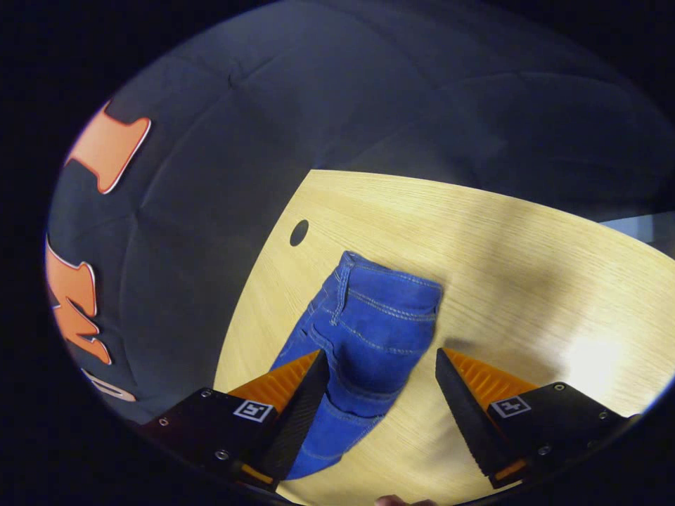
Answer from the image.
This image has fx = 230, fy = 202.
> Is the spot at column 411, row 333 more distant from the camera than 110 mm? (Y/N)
Y
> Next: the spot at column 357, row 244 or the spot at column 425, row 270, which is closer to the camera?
the spot at column 425, row 270
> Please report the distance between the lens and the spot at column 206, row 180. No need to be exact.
approx. 391 mm
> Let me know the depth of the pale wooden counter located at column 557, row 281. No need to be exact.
approx. 106 mm
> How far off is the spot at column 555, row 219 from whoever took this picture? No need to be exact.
approx. 120 mm
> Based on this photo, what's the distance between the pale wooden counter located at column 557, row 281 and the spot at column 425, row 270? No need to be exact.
approx. 121 mm
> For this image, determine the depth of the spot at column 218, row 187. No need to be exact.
approx. 415 mm
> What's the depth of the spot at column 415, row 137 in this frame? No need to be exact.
approx. 472 mm
